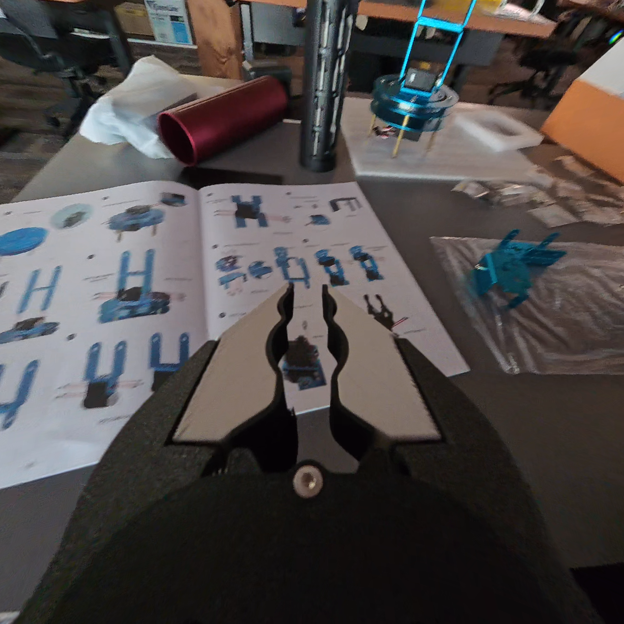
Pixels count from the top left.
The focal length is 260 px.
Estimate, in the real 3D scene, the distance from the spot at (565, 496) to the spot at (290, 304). 23.0 centimeters.
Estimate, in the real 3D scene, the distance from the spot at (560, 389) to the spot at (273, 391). 27.0 centimeters.
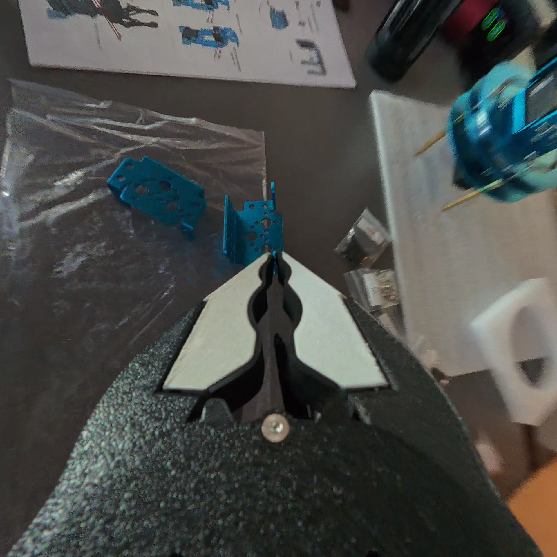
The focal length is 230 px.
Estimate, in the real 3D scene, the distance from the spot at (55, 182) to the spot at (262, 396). 21.1 centimeters.
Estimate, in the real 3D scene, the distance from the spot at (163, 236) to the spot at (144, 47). 16.5 centimeters.
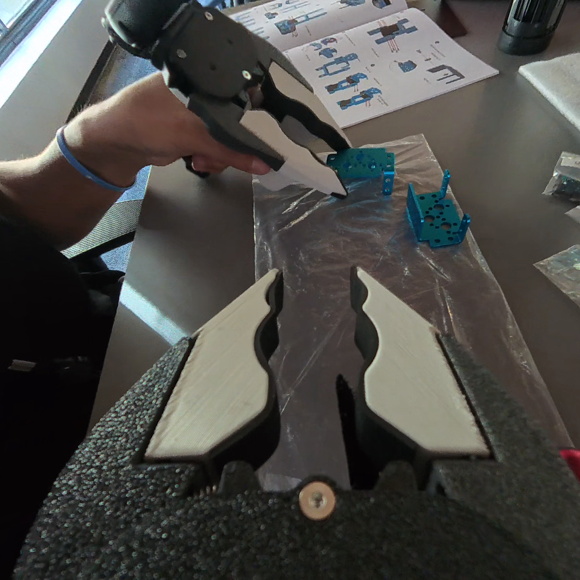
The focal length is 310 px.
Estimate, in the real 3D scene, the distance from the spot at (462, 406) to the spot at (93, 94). 311.3 centimeters.
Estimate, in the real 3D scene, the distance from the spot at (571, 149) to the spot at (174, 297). 36.5 centimeters.
